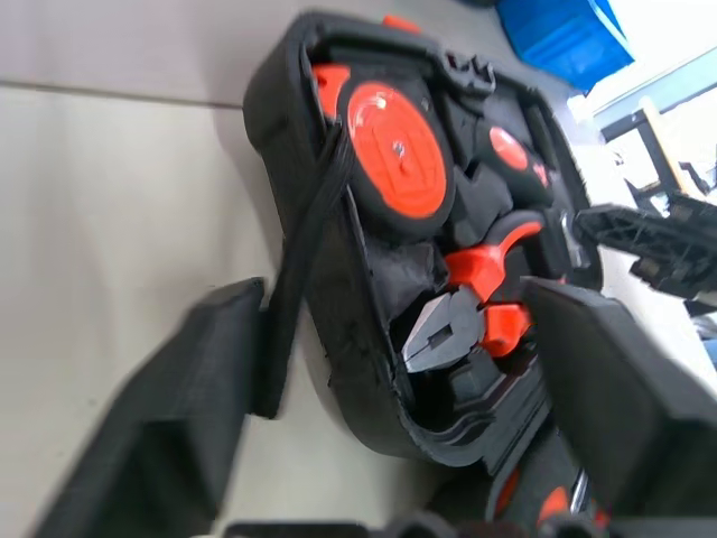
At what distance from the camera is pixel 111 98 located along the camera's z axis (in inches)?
4.54

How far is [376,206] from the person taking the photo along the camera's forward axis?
128 mm

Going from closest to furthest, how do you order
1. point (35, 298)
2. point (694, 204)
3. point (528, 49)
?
1. point (35, 298)
2. point (694, 204)
3. point (528, 49)

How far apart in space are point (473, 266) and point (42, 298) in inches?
5.33

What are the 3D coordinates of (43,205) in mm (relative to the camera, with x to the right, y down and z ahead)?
(-69, -15, 96)

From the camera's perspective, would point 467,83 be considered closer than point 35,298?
No

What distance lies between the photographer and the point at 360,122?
0.134 m

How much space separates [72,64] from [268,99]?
4.9 cm

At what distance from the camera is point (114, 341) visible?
0.096 meters

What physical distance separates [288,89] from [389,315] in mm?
69

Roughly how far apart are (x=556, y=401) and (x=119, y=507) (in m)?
0.077

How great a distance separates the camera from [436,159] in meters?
0.157

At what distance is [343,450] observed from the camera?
0.127 m

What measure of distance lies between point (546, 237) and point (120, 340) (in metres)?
0.210

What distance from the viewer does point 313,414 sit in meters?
0.124

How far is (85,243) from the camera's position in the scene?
0.324 ft

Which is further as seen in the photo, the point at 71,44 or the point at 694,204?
the point at 694,204

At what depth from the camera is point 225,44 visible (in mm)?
152

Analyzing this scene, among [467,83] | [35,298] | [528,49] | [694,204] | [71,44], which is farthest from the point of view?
[528,49]

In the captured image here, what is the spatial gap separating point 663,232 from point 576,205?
0.199ft

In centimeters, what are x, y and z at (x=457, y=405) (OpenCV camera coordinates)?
(3.2, 4.3, 14.2)

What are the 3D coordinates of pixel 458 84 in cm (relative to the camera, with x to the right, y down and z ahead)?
(4.3, -8.1, 18.9)

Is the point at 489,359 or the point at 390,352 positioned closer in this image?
the point at 390,352
